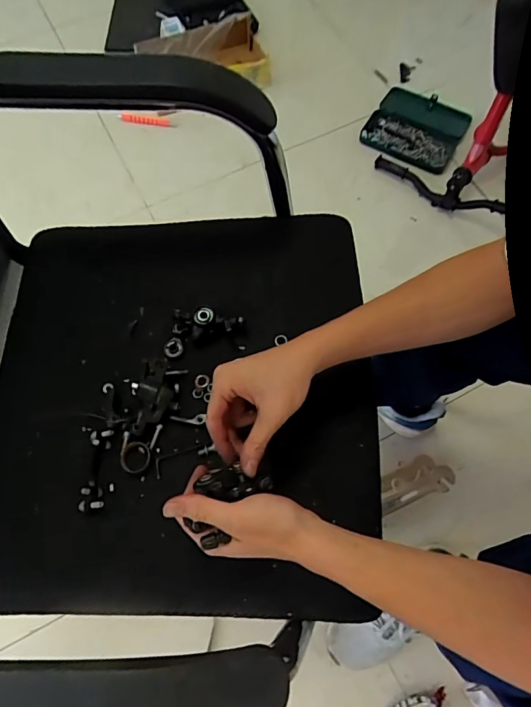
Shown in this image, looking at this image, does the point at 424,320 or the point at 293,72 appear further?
the point at 293,72

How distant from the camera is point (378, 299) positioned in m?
0.434

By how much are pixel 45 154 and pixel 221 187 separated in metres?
0.434

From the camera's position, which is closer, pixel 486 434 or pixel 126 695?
pixel 126 695

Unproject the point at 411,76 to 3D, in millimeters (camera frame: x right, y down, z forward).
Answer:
(424, -803, 1290)

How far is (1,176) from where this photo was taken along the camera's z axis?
3.469 feet

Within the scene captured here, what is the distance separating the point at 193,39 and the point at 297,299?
1079 mm

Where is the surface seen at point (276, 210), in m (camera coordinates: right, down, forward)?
(0.015, -0.189, 0.589)

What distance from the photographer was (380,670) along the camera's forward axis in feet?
2.594

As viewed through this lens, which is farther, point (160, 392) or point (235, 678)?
point (160, 392)

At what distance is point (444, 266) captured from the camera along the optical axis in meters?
0.431

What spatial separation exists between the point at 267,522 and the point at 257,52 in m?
1.357

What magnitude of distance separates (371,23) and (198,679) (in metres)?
1.759

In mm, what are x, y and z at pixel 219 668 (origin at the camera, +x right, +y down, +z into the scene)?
(-27, 185, 261)

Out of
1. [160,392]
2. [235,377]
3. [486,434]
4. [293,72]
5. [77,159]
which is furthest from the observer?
[293,72]

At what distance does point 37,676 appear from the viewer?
0.244m

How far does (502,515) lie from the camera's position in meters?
0.877

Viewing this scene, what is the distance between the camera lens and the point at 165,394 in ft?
1.604

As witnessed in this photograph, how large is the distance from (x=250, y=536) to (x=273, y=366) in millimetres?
144

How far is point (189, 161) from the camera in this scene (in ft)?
3.757

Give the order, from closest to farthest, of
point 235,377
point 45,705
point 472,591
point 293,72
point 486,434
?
point 45,705
point 472,591
point 235,377
point 486,434
point 293,72

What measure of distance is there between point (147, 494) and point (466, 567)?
12.03 inches

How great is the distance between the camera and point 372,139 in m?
1.188
